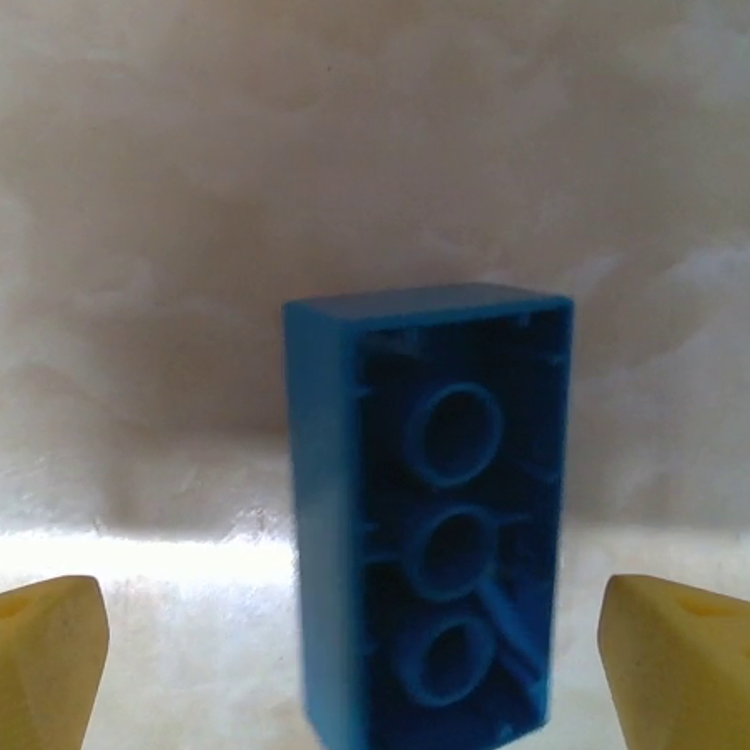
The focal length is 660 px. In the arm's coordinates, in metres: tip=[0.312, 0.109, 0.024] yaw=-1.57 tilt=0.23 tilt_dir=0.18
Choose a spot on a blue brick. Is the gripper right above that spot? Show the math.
Blue brick: pixel (431, 529)
Where the gripper would land: (353, 608)
Gap right in the image ≈ 0.011 m
Gap up in the image ≈ 0.015 m
Image right, in the arm's axes = (cos(yaw), sin(yaw)) = (cos(-1.57), sin(-1.57)) = (0.001, -1.000)
Image up, in the arm's axes = (-sin(yaw), cos(yaw)) = (1.000, 0.001)
Move = gap right · image right + gap up · image up = 0.011 · (0.001, -1.000) + 0.015 · (1.000, 0.001) = (0.015, -0.011) m
Goal = tip + move = (0.312, 0.109) + (0.015, -0.011) = (0.327, 0.098) m
Length of the move = √(0.015² + (-0.011)²) = 0.019 m
Lined up (within 0.02 m)? 0.019 < 0.02, so yes
